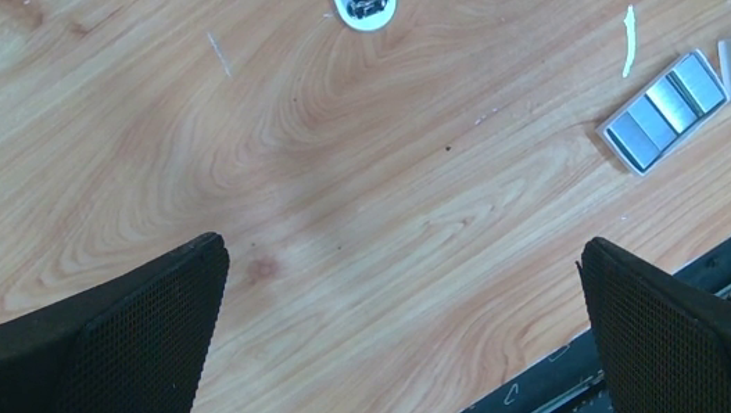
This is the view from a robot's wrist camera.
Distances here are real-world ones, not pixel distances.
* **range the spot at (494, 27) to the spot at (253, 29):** 114 millimeters.
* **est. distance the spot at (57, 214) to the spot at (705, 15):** 326 millimeters.
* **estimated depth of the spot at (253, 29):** 280 millimeters.
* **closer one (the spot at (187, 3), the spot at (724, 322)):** The spot at (724, 322).
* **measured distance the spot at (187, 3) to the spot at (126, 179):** 88 millimeters.
